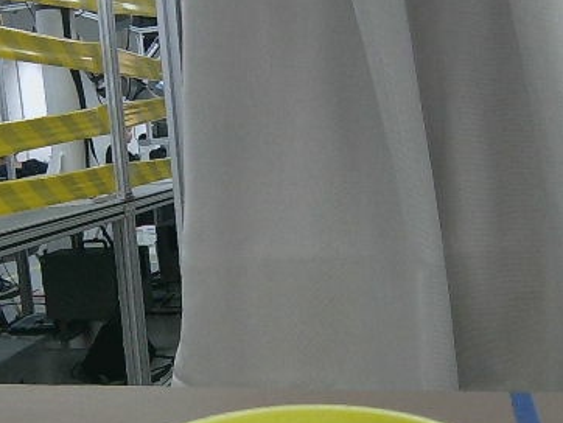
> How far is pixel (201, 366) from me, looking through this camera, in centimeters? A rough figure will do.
about 100cm
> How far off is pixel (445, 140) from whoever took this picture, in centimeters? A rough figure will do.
about 91cm
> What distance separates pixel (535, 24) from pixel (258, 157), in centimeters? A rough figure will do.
about 38cm
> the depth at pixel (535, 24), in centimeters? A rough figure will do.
about 79cm
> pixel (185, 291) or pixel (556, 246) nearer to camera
pixel (556, 246)
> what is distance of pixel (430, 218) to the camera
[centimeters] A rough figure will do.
about 87cm
